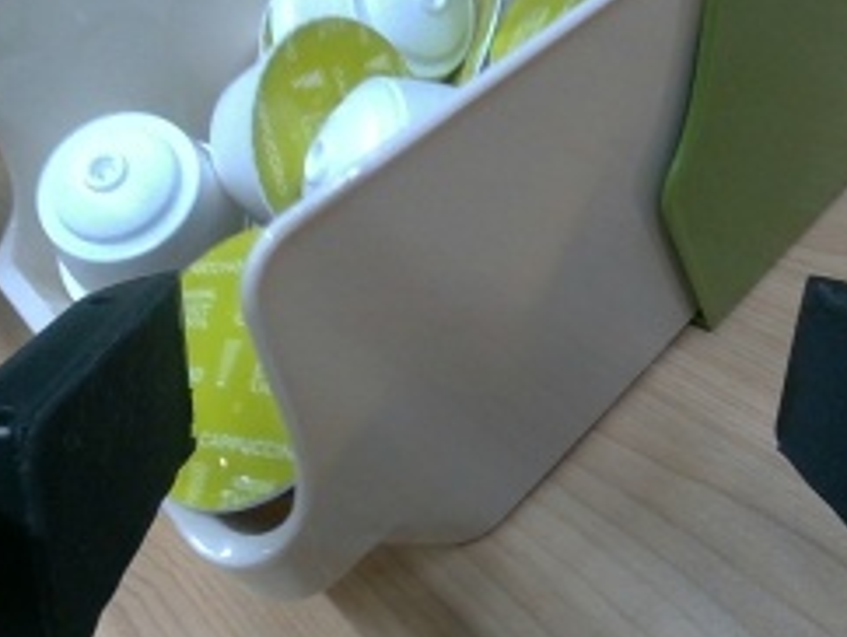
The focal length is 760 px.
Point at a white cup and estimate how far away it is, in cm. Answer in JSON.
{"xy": [138, 211], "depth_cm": 15.9}
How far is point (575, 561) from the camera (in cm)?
17.0
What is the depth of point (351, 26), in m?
0.172
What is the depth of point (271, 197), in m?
0.157
